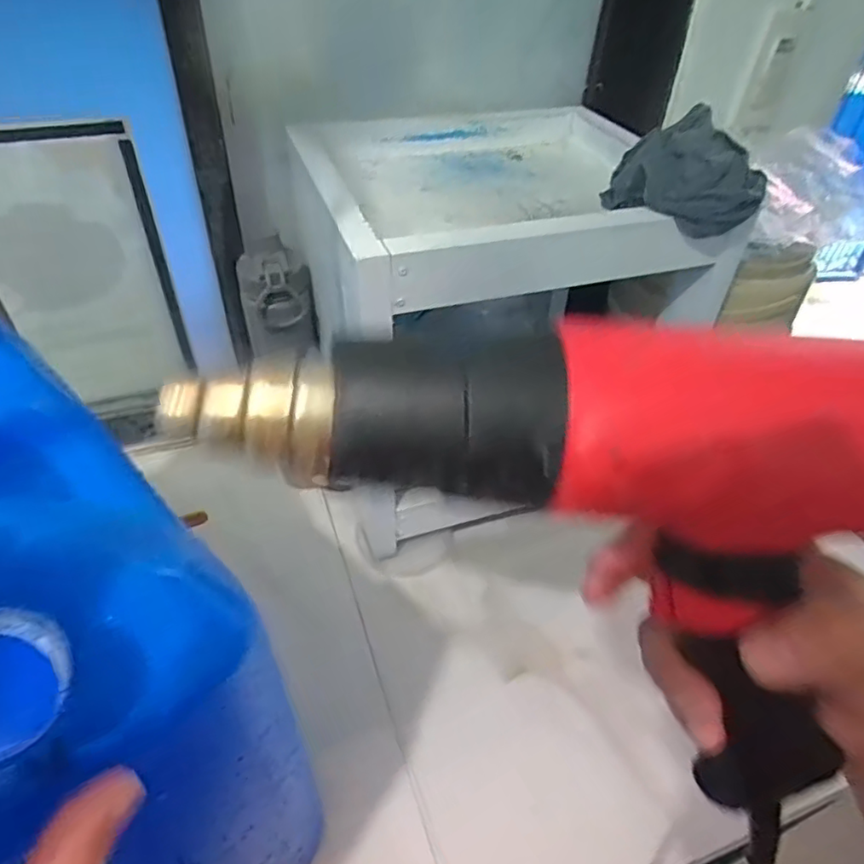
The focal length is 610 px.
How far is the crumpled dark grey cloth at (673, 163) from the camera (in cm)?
52.2
